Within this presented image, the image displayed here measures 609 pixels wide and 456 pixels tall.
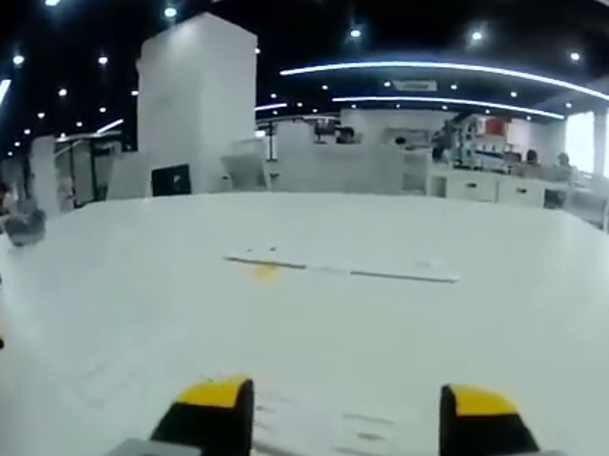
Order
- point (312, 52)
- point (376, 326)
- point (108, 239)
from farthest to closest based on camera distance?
point (312, 52)
point (108, 239)
point (376, 326)

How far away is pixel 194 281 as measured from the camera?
311 millimetres

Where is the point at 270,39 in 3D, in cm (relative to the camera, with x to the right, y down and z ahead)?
(-51.6, -244.6, 326.7)

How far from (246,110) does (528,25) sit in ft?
12.032

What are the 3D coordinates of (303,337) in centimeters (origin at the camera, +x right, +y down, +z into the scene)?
(-0.2, 8.0, 20.6)

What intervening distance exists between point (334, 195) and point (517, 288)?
593mm

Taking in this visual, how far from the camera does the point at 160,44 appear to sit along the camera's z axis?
224.4 centimetres

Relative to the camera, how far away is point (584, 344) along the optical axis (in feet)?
0.446

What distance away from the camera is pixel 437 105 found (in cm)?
474.3

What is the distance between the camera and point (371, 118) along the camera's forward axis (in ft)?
16.400

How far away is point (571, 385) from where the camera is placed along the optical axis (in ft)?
0.352

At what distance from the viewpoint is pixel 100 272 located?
1.136ft

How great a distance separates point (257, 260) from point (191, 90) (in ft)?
8.010

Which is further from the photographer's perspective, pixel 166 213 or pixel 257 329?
pixel 166 213

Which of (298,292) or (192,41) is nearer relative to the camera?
(298,292)

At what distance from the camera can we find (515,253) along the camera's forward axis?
1.078ft

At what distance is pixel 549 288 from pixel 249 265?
0.344 m

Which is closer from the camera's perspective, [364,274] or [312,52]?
[364,274]

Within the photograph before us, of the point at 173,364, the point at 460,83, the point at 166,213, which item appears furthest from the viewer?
the point at 460,83

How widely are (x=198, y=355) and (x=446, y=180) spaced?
222.0 cm

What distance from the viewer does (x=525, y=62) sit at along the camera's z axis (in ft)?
10.021

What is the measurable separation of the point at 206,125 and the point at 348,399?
8.459 feet

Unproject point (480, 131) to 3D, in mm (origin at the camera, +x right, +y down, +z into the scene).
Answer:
(2920, -1709, 4171)
